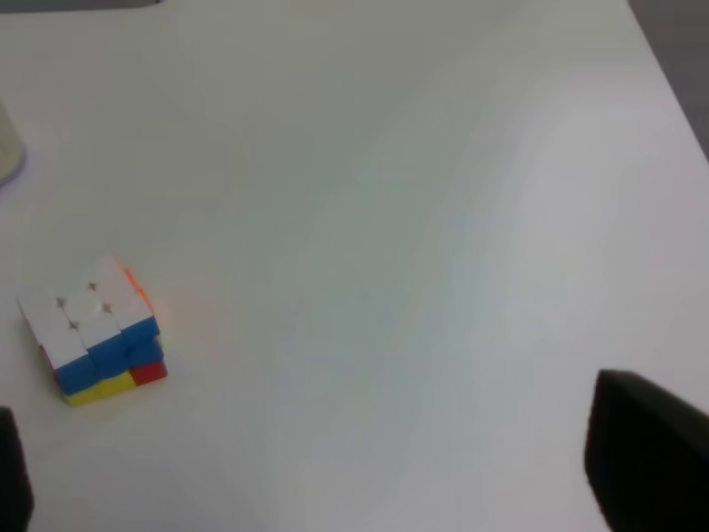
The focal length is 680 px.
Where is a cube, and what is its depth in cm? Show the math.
Pixel: (96, 331)
Edges: (75, 283), (122, 391)
Size in pixels = √((122 - 75)² + (391 - 283)²) = 118 px
Real size ≈ 7.1 cm
Depth = focal length · real size / size in pixels = 680 · 7.1 / 118 = 40.9 cm
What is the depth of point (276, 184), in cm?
52.7
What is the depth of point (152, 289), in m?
0.466
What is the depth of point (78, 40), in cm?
62.1
